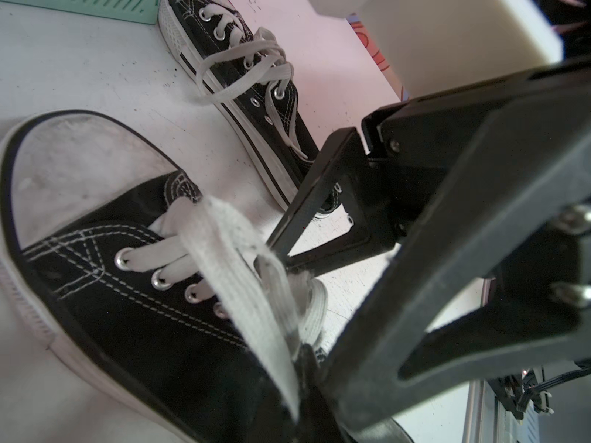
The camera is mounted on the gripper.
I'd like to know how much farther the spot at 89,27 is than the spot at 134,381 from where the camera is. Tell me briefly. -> Roughly 7.1 cm.
